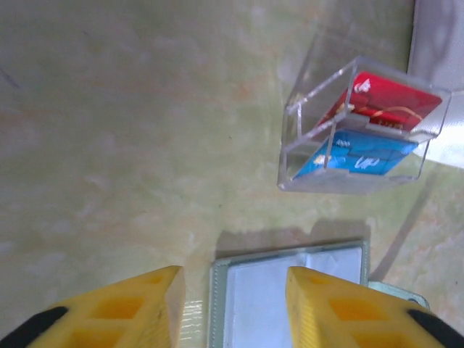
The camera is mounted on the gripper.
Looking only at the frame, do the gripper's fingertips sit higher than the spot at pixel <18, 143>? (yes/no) No
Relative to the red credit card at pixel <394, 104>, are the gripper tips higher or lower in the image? Lower
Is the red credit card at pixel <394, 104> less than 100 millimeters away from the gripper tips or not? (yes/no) No
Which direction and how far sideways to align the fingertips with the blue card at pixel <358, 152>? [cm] 8.7 centimeters to the right
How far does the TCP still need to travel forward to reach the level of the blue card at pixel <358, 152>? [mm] 117 millimeters
